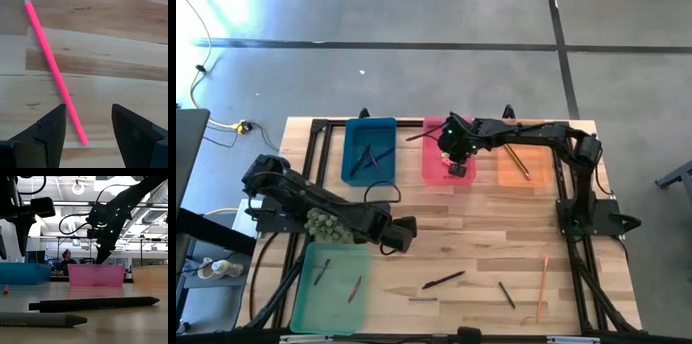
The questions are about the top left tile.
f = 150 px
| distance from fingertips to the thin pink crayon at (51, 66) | 3 in |
